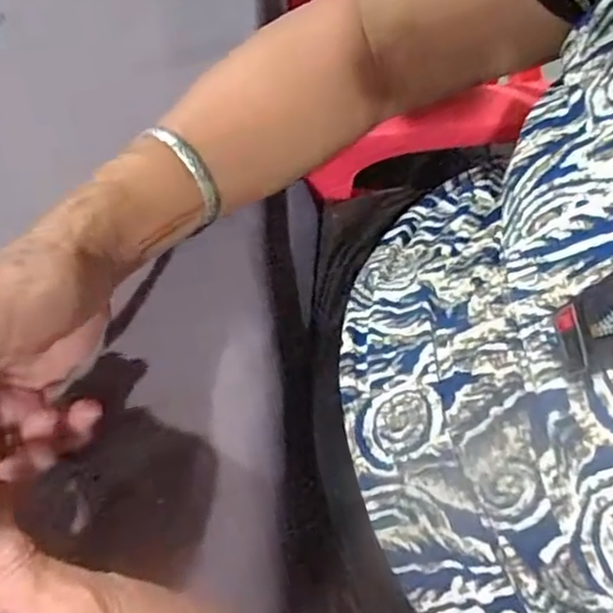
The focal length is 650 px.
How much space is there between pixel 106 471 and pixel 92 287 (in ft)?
0.304

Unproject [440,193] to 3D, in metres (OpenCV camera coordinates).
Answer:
(0.082, -0.071, 0.399)

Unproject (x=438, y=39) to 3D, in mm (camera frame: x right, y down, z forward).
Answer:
(68, -140, 330)

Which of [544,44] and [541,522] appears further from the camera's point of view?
[544,44]

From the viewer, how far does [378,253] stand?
381mm

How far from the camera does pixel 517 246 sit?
27.4cm

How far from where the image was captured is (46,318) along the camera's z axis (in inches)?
9.39

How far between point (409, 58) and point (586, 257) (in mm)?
163

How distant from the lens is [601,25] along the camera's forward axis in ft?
0.813

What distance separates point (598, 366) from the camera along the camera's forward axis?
0.741 ft

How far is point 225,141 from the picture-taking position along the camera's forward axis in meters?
0.320

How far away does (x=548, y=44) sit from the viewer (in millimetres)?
318

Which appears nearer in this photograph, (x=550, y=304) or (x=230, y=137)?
(x=550, y=304)

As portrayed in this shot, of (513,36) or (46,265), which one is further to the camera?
(513,36)

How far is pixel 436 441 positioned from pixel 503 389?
4.1cm

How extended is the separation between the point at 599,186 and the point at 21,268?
212 millimetres

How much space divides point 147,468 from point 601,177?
0.754ft

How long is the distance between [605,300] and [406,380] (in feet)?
0.348

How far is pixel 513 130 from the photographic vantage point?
427 millimetres

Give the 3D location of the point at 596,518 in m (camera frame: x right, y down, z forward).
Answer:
(0.094, 0.068, 0.221)

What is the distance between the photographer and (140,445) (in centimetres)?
31.1
